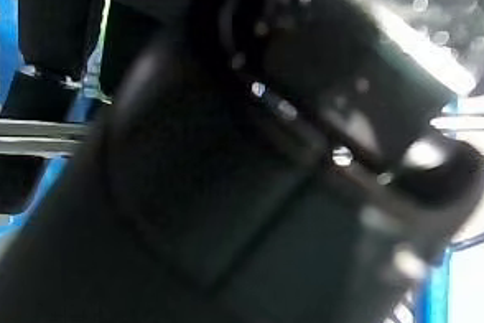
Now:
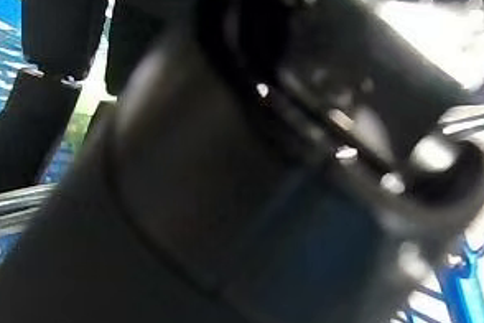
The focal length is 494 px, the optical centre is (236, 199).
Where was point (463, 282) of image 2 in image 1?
hidden
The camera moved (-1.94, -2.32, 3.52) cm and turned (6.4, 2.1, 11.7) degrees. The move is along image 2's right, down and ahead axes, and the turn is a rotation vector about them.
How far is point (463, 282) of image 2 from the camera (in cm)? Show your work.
In image 1: hidden, so can't triangulate
Estimated depth ≈ 22.0 cm
